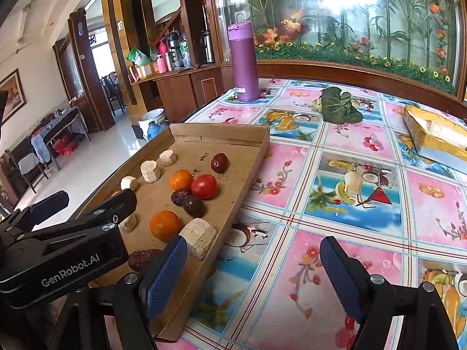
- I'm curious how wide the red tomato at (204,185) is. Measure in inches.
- 1.3 in.
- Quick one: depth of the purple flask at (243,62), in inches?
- 17.0 in.
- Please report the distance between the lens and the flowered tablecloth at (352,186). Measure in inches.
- 9.3 in.
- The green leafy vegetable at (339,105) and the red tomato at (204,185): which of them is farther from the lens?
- The green leafy vegetable.
